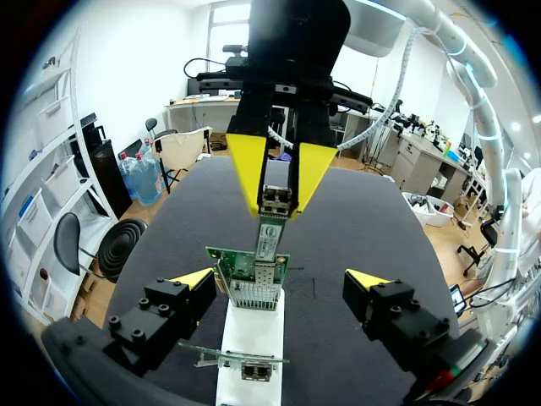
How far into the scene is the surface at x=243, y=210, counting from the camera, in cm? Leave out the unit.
38
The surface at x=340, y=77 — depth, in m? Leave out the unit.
2.08
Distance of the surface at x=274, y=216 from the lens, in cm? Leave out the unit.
11
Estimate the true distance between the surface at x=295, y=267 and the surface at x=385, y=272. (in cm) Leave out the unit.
18
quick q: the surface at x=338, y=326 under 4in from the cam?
No.
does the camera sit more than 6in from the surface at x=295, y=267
Yes.
